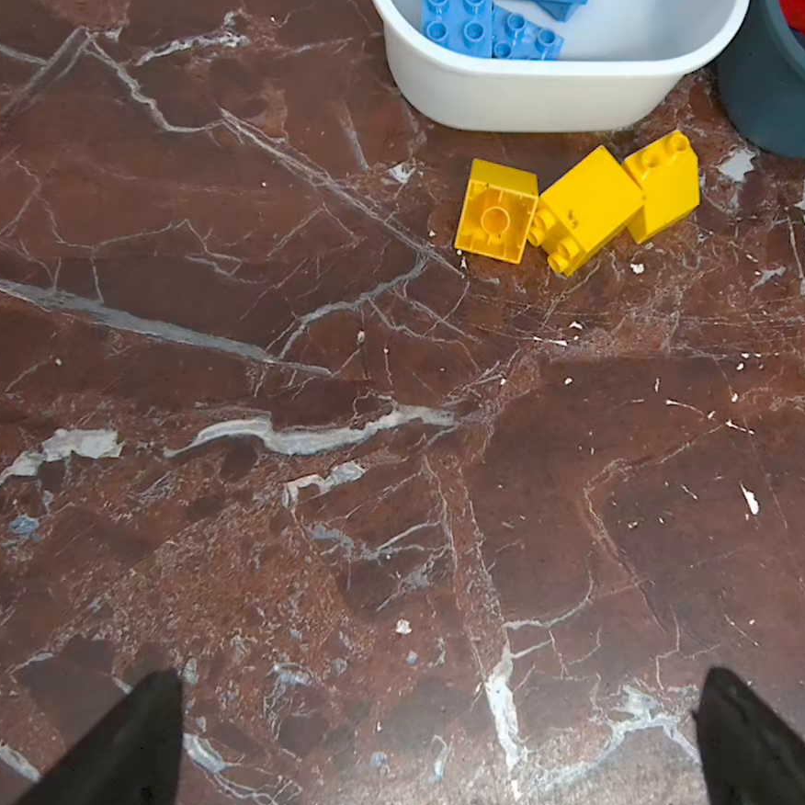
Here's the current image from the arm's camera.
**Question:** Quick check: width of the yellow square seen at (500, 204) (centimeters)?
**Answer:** 3.1 centimetres or so.

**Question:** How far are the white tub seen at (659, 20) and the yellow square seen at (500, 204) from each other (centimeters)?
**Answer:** 13.5 centimetres or so.

